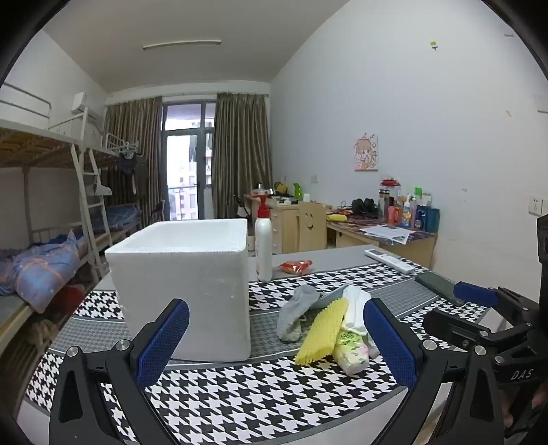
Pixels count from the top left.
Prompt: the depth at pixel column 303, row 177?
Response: 279.7 cm

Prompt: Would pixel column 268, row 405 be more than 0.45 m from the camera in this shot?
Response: nope

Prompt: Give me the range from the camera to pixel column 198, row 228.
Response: 36.8 cm

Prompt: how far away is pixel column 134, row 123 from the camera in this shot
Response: 288.5 cm

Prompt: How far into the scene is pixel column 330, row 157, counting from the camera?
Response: 211.6 cm

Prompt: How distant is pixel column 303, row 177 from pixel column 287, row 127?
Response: 103.7 cm

